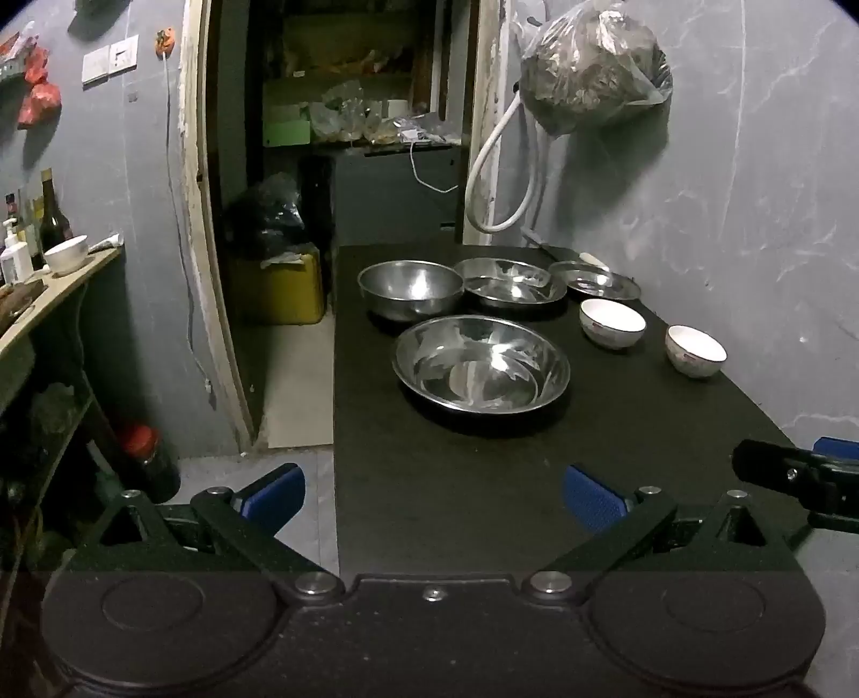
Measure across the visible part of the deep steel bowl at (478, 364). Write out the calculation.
Real span ≈ 16.3 cm
Edges: (393, 355), (569, 375)
Span in the image = √((569 − 393)² + (375 − 355)²) = 177 px
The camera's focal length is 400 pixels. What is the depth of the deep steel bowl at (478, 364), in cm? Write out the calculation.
Distance = focal length × real span / span in the image = 400 × 16.3 / 177 = 36.8 cm
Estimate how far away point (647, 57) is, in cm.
39.0
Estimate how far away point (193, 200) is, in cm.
79.6
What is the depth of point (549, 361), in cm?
38.3
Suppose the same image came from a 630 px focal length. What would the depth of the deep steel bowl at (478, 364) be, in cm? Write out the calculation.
Distance = focal length × real span / span in the image = 630 × 16.3 / 177 = 58.0 cm
